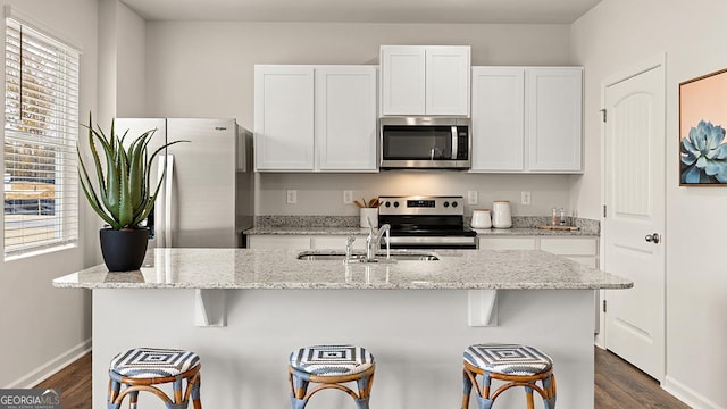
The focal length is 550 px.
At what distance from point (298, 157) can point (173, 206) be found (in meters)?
1.06

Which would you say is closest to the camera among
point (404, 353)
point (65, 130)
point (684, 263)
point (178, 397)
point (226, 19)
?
point (178, 397)

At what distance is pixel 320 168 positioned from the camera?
4.54 metres

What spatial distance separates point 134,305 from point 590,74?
3.81 m

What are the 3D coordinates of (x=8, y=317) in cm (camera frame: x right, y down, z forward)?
(-203, 65, 314)

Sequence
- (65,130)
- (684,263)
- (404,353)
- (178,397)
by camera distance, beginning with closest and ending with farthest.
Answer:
(178,397)
(404,353)
(684,263)
(65,130)

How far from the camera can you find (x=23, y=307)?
3.27 meters

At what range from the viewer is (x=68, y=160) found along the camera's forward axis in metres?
3.86

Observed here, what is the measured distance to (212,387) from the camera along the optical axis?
7.59ft

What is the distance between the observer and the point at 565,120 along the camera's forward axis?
4.54m

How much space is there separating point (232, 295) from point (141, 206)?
519 mm

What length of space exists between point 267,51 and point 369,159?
4.48 ft

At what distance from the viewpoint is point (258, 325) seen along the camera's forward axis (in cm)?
230

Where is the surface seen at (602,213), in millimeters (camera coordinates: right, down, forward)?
(1825, 65, 4195)

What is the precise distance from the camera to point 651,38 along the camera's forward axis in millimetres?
3527

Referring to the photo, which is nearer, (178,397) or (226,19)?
(178,397)

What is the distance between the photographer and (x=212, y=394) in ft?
7.60

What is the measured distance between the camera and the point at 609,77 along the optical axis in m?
4.09

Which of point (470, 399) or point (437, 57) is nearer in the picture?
point (470, 399)

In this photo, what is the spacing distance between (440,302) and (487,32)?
3.31 meters

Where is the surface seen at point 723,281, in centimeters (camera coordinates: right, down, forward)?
(185, 40, 283)

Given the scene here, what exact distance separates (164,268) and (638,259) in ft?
9.83
